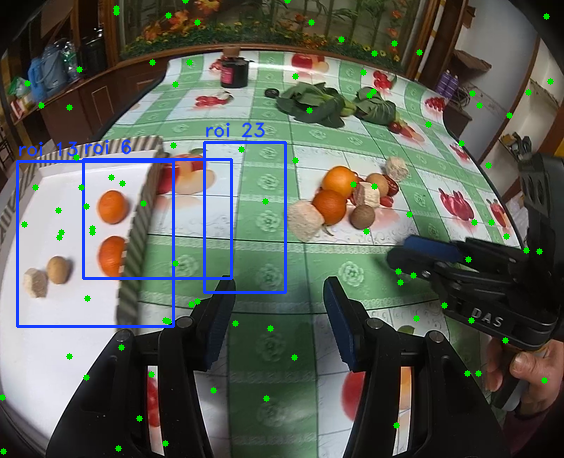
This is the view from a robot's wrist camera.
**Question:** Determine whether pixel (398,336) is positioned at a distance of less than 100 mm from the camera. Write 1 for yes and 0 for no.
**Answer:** 1

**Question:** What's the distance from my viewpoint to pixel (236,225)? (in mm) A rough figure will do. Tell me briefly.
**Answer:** 183 mm from the camera.

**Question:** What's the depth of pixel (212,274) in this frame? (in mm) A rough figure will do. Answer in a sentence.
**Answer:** Its depth is about 156 mm.

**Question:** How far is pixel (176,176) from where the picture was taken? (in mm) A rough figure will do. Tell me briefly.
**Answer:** Roughly 207 mm from the viewpoint.

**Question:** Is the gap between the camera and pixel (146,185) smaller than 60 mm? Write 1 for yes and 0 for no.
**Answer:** 0

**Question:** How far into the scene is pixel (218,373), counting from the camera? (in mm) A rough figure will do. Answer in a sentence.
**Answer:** It's roughly 115 mm from the lens.

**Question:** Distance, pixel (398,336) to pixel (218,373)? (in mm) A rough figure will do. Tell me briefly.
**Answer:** Close to 112 mm.

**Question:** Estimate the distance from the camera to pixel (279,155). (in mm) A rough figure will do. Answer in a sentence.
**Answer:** The depth is 243 mm.

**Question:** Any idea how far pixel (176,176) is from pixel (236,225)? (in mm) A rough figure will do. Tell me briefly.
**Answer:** 92 mm

